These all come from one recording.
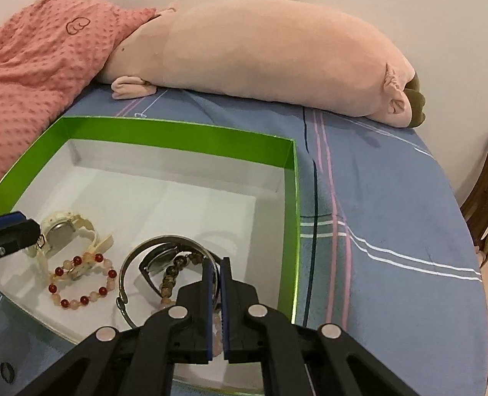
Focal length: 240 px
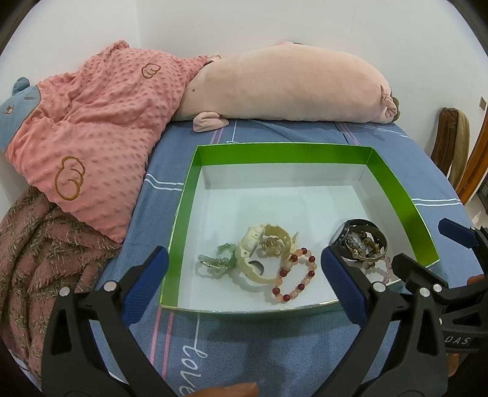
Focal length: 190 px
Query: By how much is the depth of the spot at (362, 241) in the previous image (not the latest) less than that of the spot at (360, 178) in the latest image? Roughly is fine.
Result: 5 cm
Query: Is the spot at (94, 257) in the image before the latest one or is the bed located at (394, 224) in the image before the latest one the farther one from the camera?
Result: The bed located at (394, 224) in the image before the latest one
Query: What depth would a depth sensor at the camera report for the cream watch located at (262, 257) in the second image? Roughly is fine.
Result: 21 cm
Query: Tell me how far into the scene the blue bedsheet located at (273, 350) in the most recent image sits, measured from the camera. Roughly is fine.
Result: 14 cm
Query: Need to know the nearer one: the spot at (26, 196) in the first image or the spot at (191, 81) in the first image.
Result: The spot at (26, 196) in the first image
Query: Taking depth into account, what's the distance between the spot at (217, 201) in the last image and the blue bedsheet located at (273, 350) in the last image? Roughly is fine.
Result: 21 cm
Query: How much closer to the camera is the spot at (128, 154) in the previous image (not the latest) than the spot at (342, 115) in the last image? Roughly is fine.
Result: 17 cm
